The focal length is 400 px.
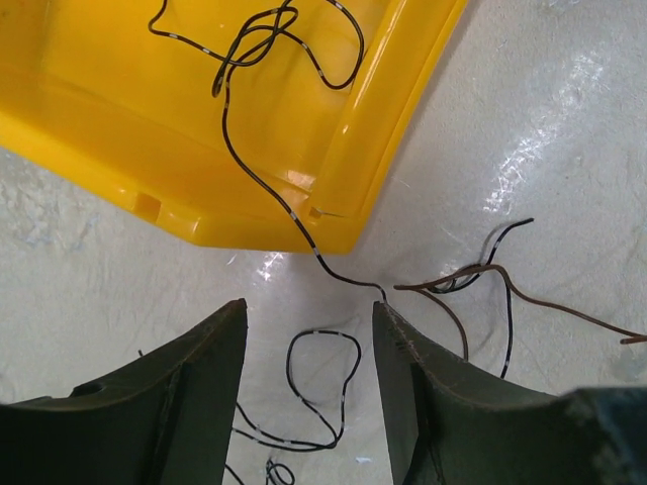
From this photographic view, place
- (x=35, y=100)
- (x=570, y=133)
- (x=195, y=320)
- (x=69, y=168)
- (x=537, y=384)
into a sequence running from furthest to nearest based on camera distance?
1. (x=195, y=320)
2. (x=537, y=384)
3. (x=570, y=133)
4. (x=35, y=100)
5. (x=69, y=168)

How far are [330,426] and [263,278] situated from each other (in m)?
0.086

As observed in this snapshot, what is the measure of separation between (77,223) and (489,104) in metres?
0.203

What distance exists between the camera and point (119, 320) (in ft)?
0.686

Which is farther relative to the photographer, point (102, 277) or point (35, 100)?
point (102, 277)

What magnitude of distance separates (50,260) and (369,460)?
0.653ft

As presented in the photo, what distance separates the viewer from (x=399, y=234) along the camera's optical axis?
0.175 metres

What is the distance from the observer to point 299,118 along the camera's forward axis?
6.62 inches

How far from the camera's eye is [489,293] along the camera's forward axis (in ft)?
0.574

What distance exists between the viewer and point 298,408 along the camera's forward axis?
0.204 meters

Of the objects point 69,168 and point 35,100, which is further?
point 35,100

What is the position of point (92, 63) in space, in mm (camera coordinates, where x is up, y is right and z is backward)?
(83, -107, -176)

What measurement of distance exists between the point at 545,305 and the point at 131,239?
0.197 m

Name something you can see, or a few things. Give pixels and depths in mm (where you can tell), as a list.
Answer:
- yellow bin (121, 121): 152 mm
- black cable (278, 197)

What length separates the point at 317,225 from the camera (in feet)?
0.428

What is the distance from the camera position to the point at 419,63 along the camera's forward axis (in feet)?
0.412

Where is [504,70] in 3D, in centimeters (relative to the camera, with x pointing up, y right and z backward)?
(6.9, 6.9, -15.4)

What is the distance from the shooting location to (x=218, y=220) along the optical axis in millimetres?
106
